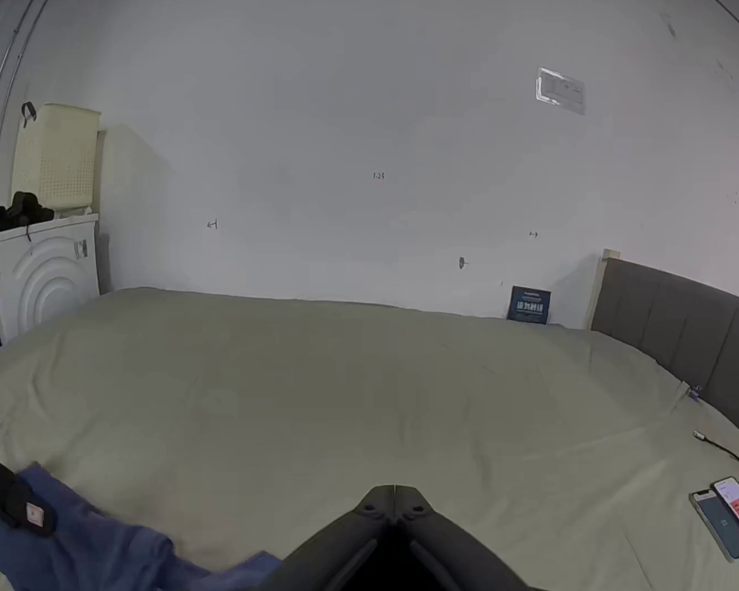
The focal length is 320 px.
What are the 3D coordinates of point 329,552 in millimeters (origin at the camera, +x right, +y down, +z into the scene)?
(-11, 62, 60)

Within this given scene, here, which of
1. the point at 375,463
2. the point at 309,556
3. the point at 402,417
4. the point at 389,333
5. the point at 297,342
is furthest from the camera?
the point at 389,333

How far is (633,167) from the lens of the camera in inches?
39.21

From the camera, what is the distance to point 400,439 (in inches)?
15.84

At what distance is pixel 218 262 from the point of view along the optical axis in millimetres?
1201

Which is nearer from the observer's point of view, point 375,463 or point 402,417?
point 375,463

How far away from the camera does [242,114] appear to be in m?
1.08

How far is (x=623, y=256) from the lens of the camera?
1.08m

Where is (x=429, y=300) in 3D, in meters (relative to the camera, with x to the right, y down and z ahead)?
(0.225, 0.018, 1.185)

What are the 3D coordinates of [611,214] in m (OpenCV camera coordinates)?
(0.984, -0.382, 1.050)

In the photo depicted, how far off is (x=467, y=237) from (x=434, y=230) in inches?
4.99

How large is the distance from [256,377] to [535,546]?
504 millimetres

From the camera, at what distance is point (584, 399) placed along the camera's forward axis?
0.51m

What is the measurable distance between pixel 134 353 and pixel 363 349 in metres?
0.53

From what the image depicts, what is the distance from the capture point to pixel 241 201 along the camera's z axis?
1148 millimetres

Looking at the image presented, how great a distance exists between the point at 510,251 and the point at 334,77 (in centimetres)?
93.4

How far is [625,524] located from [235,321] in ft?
3.08

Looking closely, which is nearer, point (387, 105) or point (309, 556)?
point (309, 556)

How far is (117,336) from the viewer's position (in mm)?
663

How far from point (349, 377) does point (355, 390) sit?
0.160ft

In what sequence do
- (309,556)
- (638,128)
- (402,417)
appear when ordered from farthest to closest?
(638,128), (402,417), (309,556)

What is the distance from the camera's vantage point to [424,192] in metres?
1.11

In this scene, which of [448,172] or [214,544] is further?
[448,172]
